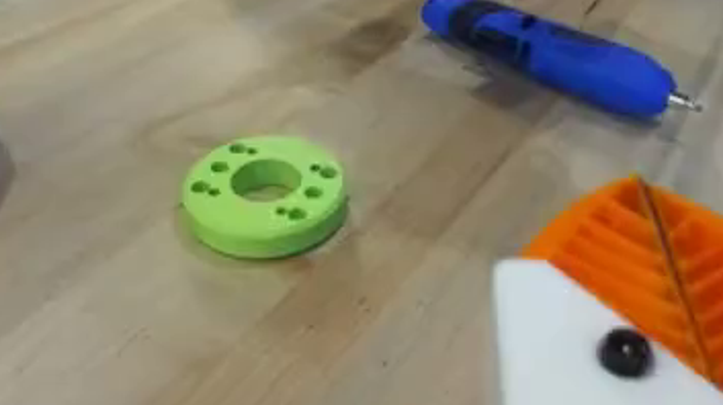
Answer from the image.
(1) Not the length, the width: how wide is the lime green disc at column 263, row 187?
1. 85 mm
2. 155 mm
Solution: 1
